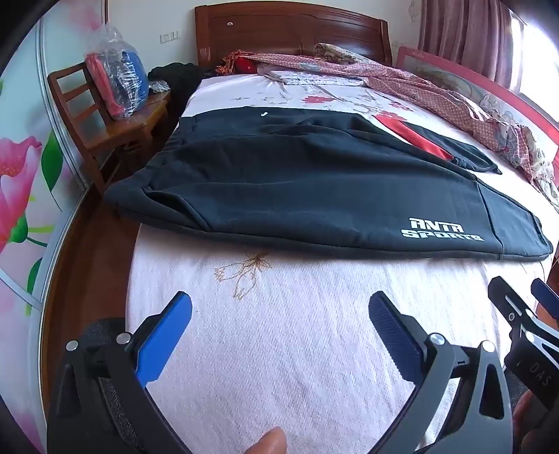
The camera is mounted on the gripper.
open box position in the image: not found
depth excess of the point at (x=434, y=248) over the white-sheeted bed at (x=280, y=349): 49 mm
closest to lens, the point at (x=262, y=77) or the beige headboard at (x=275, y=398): not in view
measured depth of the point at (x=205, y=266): 194 mm
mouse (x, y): not in frame
